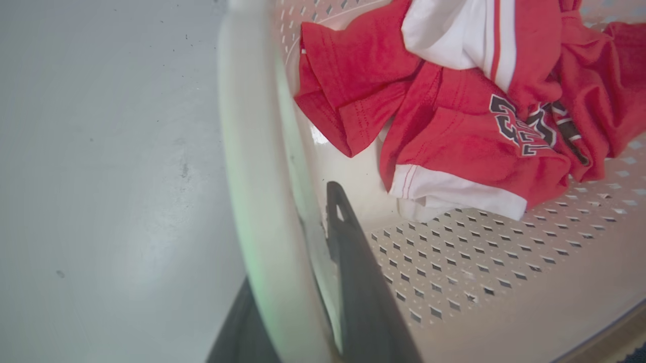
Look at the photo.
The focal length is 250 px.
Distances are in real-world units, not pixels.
Measured point to point, the point at (x=85, y=60) and the point at (x=194, y=333) are 41.5 cm apart.
Measured point to point, the point at (x=154, y=78) and the point at (x=185, y=86) are 4.0 cm apart.
Measured point to point, the point at (x=129, y=125) and the point at (x=176, y=119) are 6.3 cm apart.
The range from the camera to the point at (x=194, y=333) is 38.0 cm.
The point at (x=85, y=60) is at a depth of 29.4 cm.
